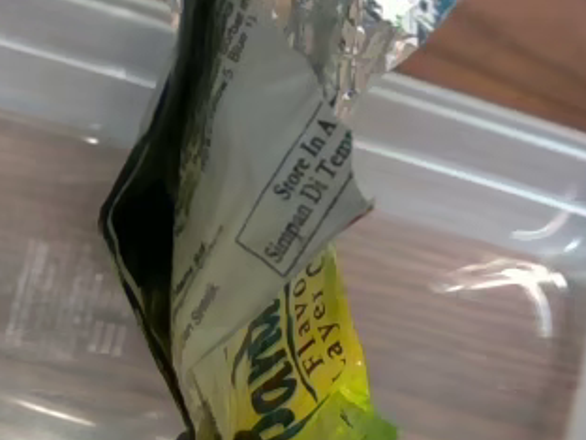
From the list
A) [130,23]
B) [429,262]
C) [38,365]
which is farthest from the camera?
[429,262]

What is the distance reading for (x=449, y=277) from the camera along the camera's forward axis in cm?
24.8

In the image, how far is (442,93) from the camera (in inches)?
9.99

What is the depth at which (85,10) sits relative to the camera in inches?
8.47

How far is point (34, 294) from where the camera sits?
7.89 inches

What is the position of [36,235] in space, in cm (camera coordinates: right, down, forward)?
(-8.9, 0.5, 20.2)

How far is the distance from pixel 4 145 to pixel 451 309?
7.01 inches

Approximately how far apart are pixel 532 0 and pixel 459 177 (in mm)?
82

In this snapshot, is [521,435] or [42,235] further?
[521,435]

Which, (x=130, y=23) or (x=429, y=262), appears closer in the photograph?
(x=130, y=23)

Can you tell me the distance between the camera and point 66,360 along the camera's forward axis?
0.661 feet

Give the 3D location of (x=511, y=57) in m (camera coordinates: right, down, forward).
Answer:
(0.088, -0.066, 0.264)

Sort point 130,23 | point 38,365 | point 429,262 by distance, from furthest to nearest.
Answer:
1. point 429,262
2. point 130,23
3. point 38,365

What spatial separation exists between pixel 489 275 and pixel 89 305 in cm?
15.6

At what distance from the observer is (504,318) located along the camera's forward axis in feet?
0.831

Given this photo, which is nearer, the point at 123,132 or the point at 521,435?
the point at 123,132

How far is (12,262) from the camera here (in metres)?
0.199

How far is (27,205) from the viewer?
7.96 inches

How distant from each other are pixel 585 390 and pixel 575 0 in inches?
6.38

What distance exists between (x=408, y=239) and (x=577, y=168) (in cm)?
8.2

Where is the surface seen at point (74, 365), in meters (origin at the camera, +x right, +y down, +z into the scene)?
(-0.076, 0.050, 0.202)

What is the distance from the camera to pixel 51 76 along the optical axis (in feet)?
0.686

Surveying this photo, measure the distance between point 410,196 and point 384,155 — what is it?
0.019 m
